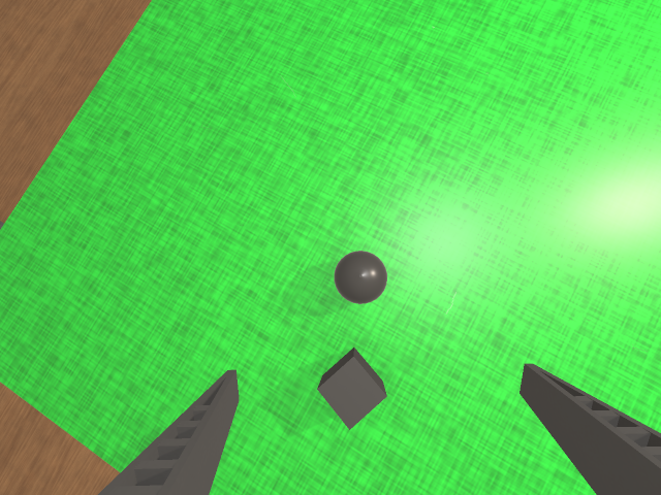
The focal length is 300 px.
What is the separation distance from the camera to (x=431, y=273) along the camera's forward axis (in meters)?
0.238

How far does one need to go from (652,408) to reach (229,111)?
40.8 centimetres

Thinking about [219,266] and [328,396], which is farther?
[219,266]

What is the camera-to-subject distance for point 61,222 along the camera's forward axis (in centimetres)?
27.4

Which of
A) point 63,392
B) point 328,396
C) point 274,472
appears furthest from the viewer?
point 63,392

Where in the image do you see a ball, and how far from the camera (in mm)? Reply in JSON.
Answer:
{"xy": [360, 276], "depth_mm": 203}

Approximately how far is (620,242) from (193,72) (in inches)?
15.52

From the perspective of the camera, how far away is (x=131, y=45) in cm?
29.4

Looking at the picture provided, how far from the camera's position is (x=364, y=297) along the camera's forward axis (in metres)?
0.208

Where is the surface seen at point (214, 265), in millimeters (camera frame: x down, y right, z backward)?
(16, -100, -255)

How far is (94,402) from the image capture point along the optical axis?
248 millimetres

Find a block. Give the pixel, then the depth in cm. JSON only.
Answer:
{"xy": [352, 388], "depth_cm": 20.0}

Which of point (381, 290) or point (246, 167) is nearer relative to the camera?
point (381, 290)

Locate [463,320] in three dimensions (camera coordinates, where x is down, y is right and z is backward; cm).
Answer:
(5.7, 10.4, -23.1)

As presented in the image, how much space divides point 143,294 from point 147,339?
0.039 m

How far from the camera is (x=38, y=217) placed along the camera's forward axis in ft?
0.910

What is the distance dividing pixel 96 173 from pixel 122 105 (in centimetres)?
7.1

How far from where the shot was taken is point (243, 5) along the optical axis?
0.289 metres

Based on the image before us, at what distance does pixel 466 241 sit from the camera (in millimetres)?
239
